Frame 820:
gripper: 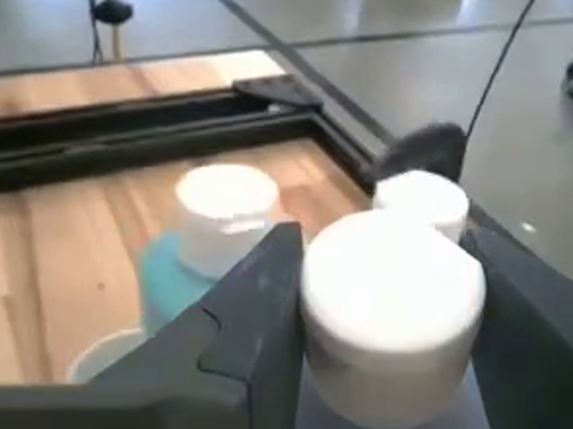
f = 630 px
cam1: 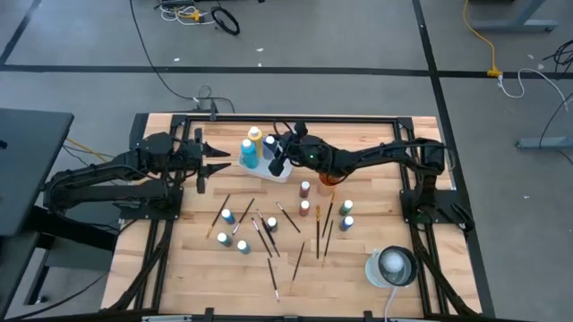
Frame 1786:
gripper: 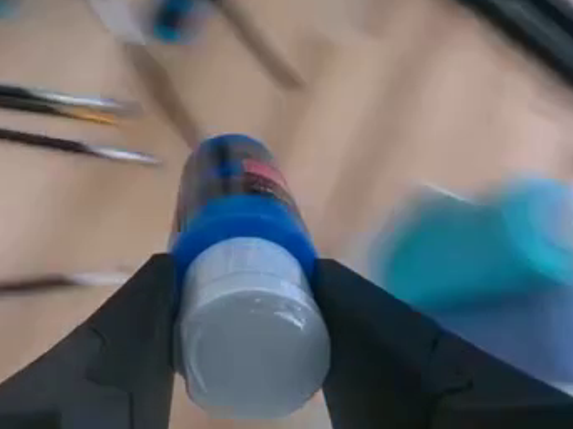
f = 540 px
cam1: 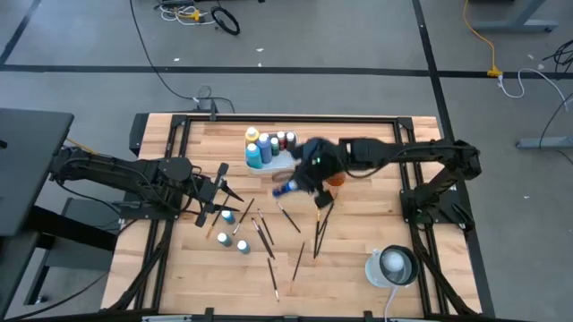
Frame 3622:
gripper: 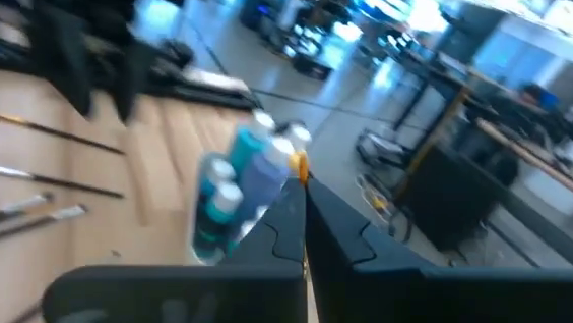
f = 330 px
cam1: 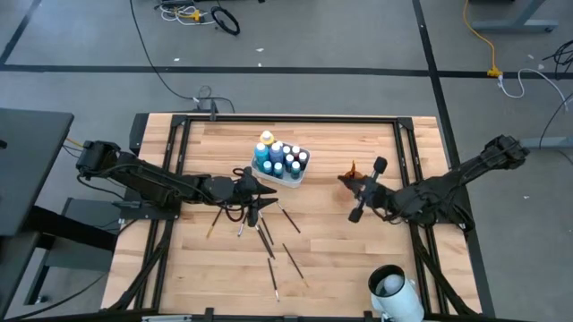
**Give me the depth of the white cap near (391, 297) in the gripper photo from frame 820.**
approximately 87 millimetres

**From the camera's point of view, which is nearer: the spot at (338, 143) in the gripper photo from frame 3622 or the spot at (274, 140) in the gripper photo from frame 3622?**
the spot at (274, 140) in the gripper photo from frame 3622

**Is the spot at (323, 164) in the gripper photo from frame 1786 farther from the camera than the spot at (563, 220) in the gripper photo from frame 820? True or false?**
false

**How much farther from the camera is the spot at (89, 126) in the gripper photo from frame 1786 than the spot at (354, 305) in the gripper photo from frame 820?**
234 millimetres

